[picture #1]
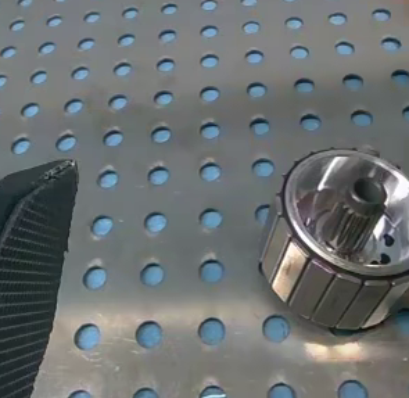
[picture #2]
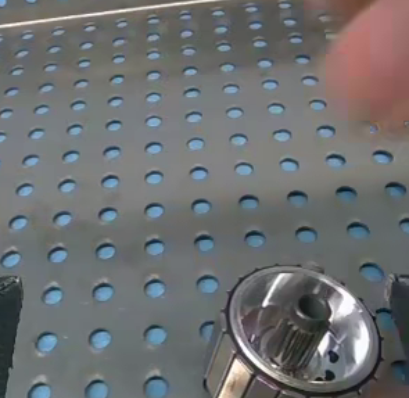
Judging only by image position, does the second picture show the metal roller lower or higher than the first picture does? Lower
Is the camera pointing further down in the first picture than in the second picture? Yes
